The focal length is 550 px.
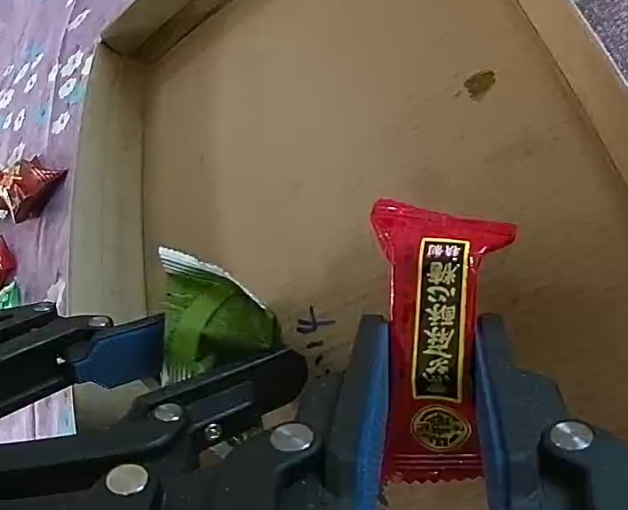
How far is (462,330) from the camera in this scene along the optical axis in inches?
4.54

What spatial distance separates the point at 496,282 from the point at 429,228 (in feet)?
0.13

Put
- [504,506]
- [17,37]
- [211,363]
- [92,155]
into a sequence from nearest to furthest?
[504,506] → [211,363] → [92,155] → [17,37]

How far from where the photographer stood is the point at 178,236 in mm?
236

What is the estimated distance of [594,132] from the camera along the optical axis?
5.66 inches

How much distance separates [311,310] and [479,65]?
0.332ft

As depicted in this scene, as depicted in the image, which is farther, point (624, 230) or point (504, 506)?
point (624, 230)

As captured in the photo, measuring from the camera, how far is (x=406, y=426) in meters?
0.12

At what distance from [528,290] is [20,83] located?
0.50 meters

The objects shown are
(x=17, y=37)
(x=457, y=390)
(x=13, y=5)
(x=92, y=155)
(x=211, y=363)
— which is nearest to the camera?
(x=457, y=390)

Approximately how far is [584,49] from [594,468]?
0.11 m

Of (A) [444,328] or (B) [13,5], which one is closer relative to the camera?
(A) [444,328]

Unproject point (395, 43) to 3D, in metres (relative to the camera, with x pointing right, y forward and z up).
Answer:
(0.029, 0.196, 0.081)

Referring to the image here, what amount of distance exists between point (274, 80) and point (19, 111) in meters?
0.33

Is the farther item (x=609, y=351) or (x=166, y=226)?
(x=166, y=226)

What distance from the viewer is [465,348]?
4.50 inches

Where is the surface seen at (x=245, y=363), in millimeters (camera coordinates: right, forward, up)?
(-20, 150, -30)

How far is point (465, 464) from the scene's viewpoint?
0.369 feet

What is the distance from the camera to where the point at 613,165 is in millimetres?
138

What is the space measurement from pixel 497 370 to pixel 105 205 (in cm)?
20.5

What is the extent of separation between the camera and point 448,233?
123 mm

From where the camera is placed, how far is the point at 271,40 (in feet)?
0.78

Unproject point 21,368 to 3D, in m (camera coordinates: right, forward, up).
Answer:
(-0.092, 0.151, -0.037)
